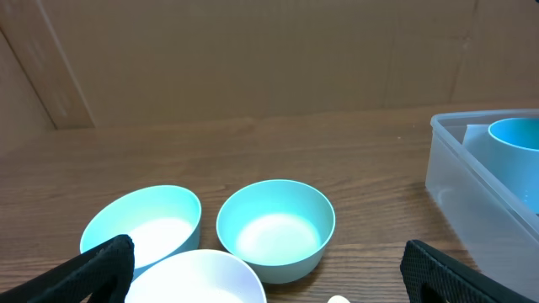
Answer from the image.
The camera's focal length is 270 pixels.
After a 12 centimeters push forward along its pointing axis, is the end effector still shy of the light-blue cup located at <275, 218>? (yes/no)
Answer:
Yes
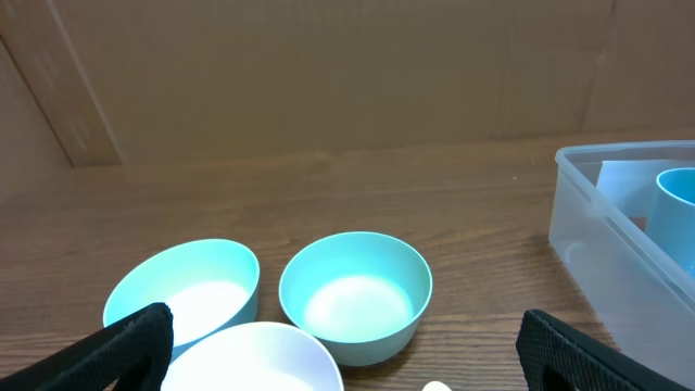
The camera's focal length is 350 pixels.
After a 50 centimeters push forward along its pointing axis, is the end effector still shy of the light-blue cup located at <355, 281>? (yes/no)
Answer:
No
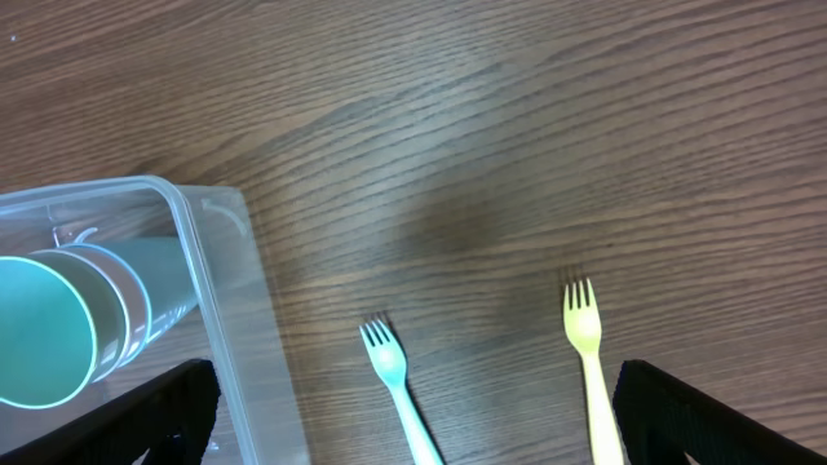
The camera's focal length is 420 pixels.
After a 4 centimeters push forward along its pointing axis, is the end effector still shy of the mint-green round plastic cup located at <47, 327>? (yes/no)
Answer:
Yes
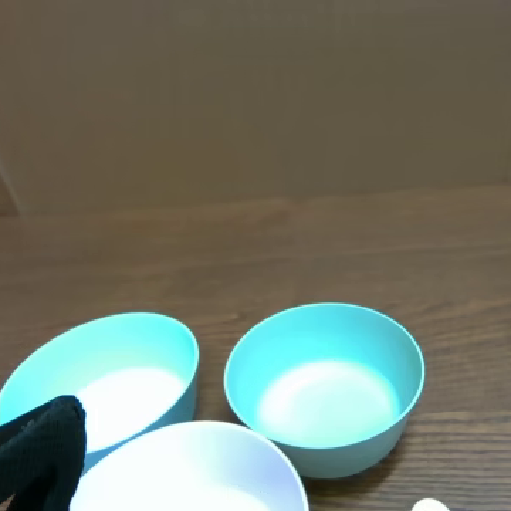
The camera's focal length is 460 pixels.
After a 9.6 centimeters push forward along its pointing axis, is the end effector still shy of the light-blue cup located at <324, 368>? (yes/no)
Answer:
Yes
